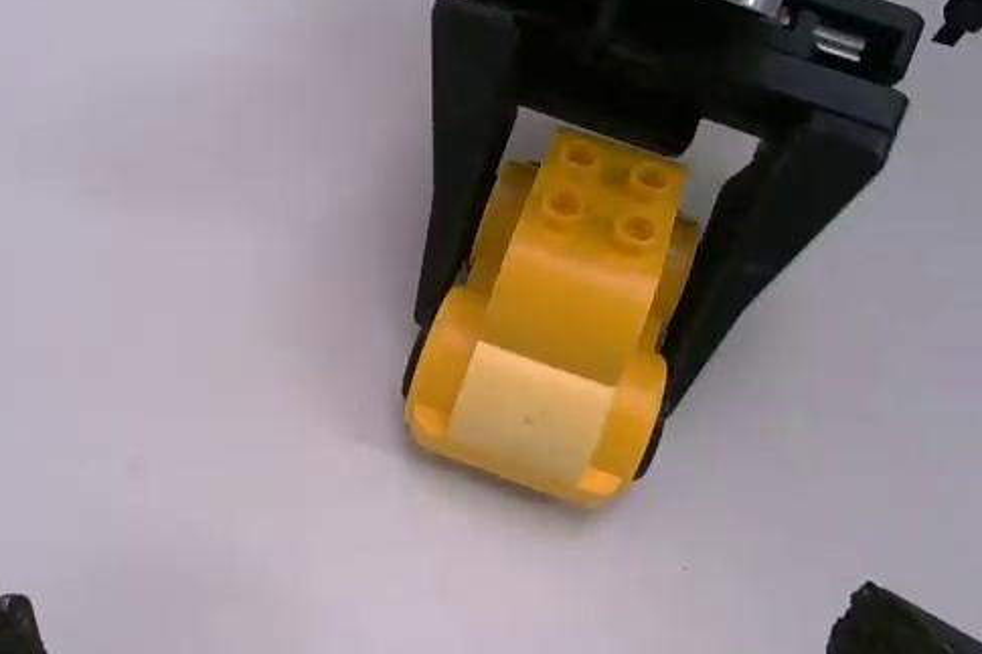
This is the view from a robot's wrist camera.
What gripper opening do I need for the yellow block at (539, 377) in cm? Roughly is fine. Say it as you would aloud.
five centimetres
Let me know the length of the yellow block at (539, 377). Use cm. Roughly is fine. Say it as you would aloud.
eight centimetres
